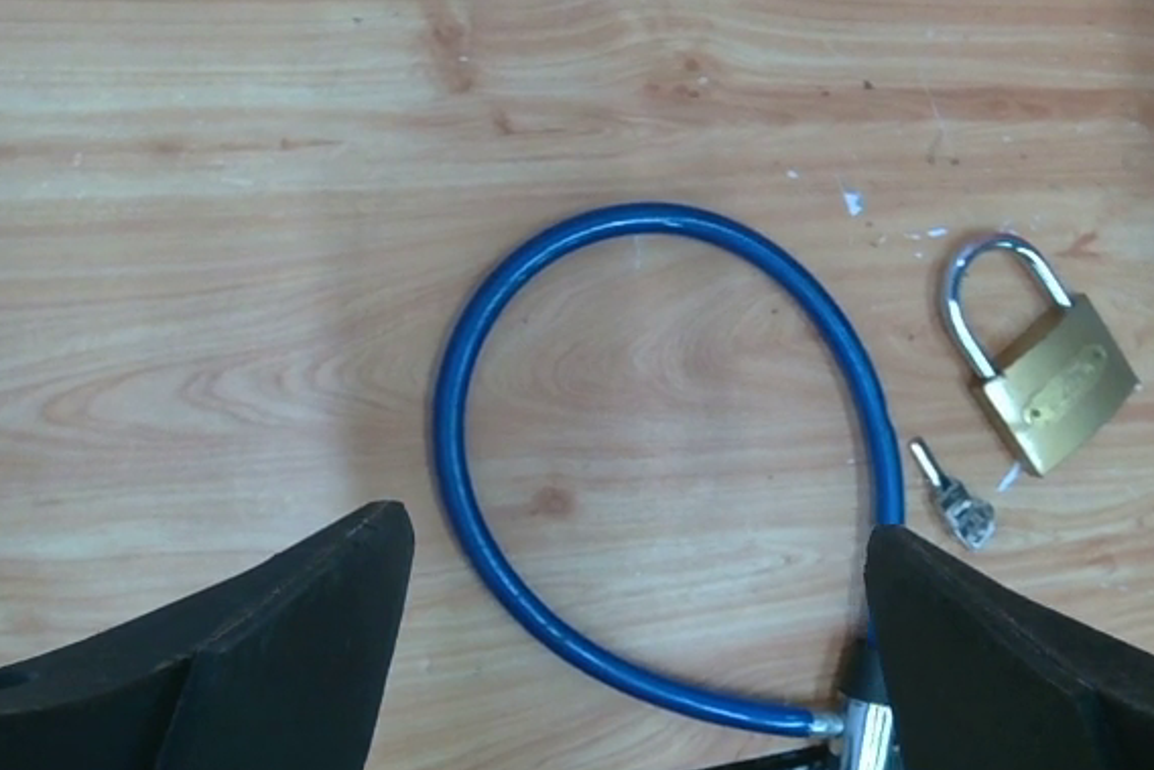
If pixels are streamed from the bottom row upward, does the small key at pixel column 968, row 512 arrive before the brass padlock?
A) yes
B) no
A
If you stood where the camera is, facing the same way, which way, right or left, would you turn your head to look straight at the small key at pixel column 968, row 512?
A) left
B) right
B
Which way, left or right, should the robot turn its wrist to bring the brass padlock to the middle of the picture?
A) right
B) left
A
Of the two upright gridlines in a rule-of-thirds overlay, which one, left or right, is more distant from the brass padlock?
A) right
B) left
B
